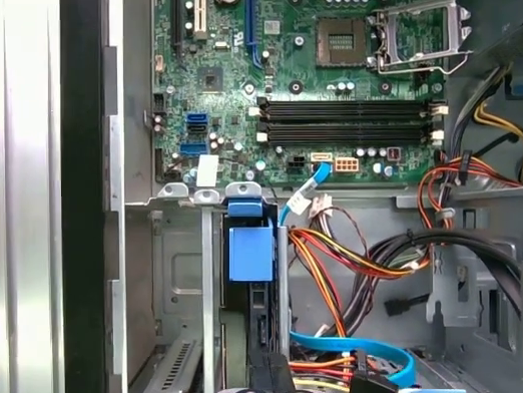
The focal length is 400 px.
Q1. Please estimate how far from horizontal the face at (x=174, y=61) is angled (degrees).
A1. Approx. 2 deg.

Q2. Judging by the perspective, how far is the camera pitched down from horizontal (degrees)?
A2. Approx. 87 deg.

